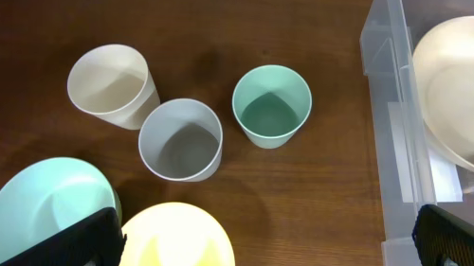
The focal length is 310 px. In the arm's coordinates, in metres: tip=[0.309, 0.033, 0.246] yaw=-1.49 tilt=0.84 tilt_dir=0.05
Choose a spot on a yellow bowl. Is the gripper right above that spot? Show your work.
Yellow bowl: pixel (177, 251)
Going straight down, the gripper lands at: (262, 234)
Error right in the image ≈ -0.090 m
Error up in the image ≈ -0.018 m
Image right, in the arm's axes = (cos(yaw), sin(yaw)) = (cos(-1.49), sin(-1.49)) = (0.081, -0.997)
Image up, in the arm's axes = (-sin(yaw), cos(yaw)) = (0.997, 0.081)
Move = error right × image right + error up × image up = -0.090 × (0.081, -0.997) + (-0.018) × (0.997, 0.081) = (-0.025, 0.088) m
New position = tip + move = (0.309, 0.033) + (-0.025, 0.088) = (0.284, 0.121) m
Length of the move = √((-0.025)² + 0.088²) = 0.091 m
Lined up (within 0.02 m)? 0.091 ≥ 0.02, so no
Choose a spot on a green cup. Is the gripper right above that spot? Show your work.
Green cup: pixel (272, 94)
Going straight down, the gripper lands at: (262, 234)
Error right in the image ≈ 0.009 m
Error up in the image ≈ 0.155 m
Image right, in the arm's axes = (cos(yaw), sin(yaw)) = (cos(-1.49), sin(-1.49)) = (0.081, -0.997)
Image up, in the arm's axes = (-sin(yaw), cos(yaw)) = (0.997, 0.081)
Move = error right × image right + error up × image up = 0.009 × (0.081, -0.997) + 0.155 × (0.997, 0.081) = (0.155, 0.004) m
New position = tip + move = (0.309, 0.033) + (0.155, 0.004) = (0.464, 0.037) m
Length of the move = √(0.155² + 0.004²) = 0.155 m
Lined up (within 0.02 m)? 0.155 ≥ 0.02, so no
